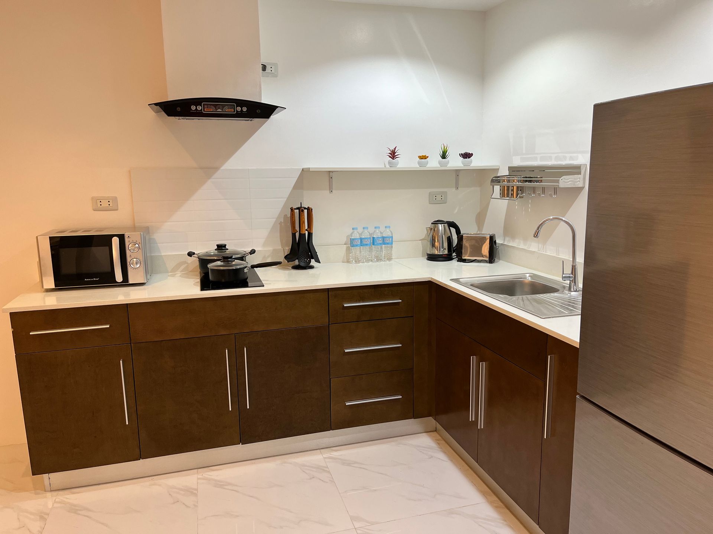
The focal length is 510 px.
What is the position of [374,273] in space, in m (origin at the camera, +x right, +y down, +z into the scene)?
(0.10, 0.04, 2.78)

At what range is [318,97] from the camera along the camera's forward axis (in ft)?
9.83

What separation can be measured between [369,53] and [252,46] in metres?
0.80

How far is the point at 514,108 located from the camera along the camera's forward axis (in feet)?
9.65

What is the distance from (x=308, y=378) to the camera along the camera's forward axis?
8.52 feet

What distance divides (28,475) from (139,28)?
2.32m

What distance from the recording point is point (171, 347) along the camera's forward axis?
2.38 meters

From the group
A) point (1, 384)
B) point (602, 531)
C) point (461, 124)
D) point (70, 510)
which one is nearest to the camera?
point (602, 531)

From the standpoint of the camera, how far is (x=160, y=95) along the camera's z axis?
2740 millimetres

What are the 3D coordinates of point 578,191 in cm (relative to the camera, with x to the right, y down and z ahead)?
(105, -36, 242)

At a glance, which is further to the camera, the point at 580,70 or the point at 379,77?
the point at 379,77

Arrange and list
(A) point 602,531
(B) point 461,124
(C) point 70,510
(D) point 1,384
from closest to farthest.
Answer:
(A) point 602,531
(C) point 70,510
(D) point 1,384
(B) point 461,124

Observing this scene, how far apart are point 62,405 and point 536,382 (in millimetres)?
2027

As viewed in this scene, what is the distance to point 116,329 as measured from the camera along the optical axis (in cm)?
230

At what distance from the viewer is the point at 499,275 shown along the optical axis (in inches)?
106

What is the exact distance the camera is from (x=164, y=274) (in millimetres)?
2842

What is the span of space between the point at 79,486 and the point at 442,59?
3079mm

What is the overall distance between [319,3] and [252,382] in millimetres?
2129

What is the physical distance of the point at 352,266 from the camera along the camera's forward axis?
3.00 meters

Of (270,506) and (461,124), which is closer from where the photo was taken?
(270,506)

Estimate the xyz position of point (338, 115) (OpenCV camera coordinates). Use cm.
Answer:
(-11, -90, 305)

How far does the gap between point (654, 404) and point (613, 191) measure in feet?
1.52
